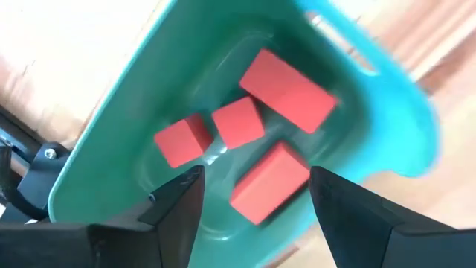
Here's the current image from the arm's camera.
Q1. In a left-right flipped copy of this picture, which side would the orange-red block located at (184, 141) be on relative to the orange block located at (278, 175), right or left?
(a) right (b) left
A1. a

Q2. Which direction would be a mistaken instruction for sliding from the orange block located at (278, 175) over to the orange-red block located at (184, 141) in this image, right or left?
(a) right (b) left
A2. a

